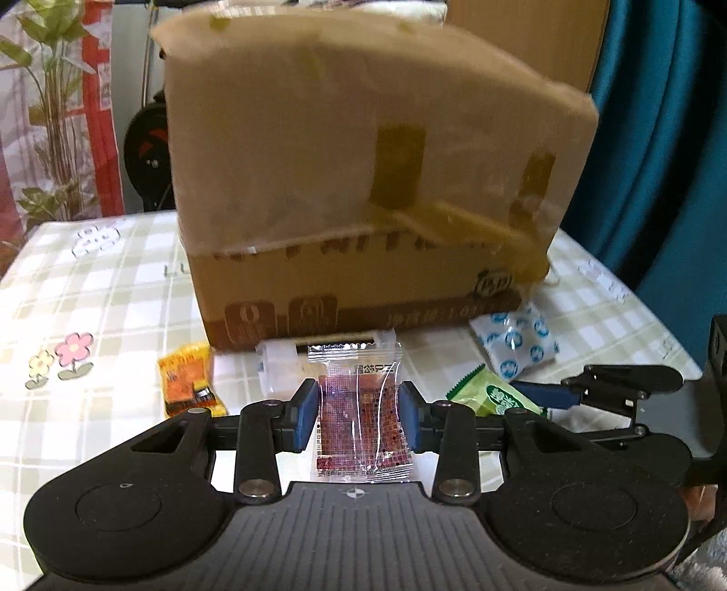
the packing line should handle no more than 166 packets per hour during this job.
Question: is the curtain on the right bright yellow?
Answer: no, it's a deep teal blue.

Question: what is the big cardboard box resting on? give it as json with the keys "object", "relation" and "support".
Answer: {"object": "big cardboard box", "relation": "on", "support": "checked tablecloth"}

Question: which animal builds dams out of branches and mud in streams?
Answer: beavers build dams like that.

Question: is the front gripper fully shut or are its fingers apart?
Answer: its fingers are apart, with a shiny see-through and reddish packet between them.

Question: Is the orange packet at (189, 380) nearer than 0.1 metres to the camera or not?
Answer: no

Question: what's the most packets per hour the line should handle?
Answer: it should handle at most 166 packets per hour.

